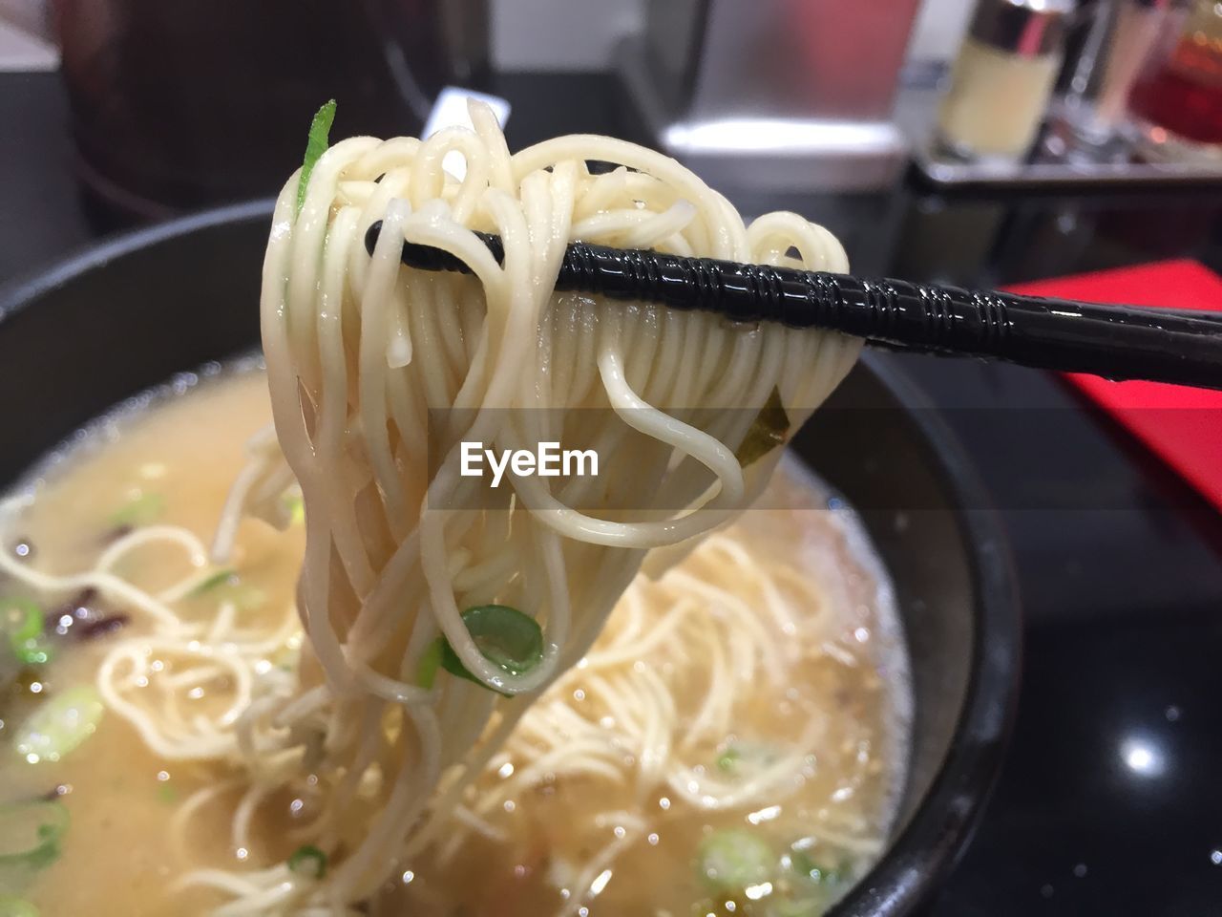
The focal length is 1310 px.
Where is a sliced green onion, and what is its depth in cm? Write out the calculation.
Pixel: (315, 147)
Edges: (297, 212), (331, 99)
Apparent size = sqrt((331 - 297)^2 + (212 - 99)^2) = 118 px
Actual size: about 1.3 cm
Depth = focal length * actual size / apparent size = 1310 * 1.3 / 118 = 14.4 cm
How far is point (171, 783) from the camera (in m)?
0.201
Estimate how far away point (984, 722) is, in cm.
17.7
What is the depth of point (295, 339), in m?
0.142
